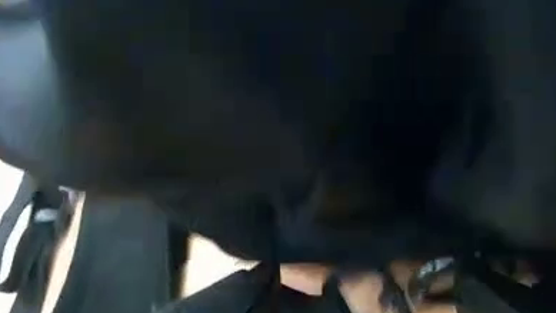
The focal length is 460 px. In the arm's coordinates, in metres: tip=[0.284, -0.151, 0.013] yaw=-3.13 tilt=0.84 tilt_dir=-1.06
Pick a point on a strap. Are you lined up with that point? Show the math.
Strap: pixel (362, 305)
Going straight down, the gripper lands at: (401, 294)
Offset right in the image ≈ -0.012 m
Offset up in the image ≈ -0.002 m
Image right, in the arm's axes = (cos(yaw), sin(yaw)) = (cos(-3.13), sin(-3.13)) = (-1.000, -0.012)
Image up, in the arm's axes = (-sin(yaw), cos(yaw)) = (0.012, -1.000)
Move = offset right · image right + offset up · image up = -0.012 · (-1.000, -0.012) + (-0.002) · (0.012, -1.000) = (0.012, 0.002) m
Target = tip + move = (0.284, -0.151) + (0.012, 0.002) = (0.296, -0.149) m
Length of the move = √(0.012² + 0.002²) = 0.012 m
Lined up (within 0.02 m)? 0.012 < 0.02, so yes
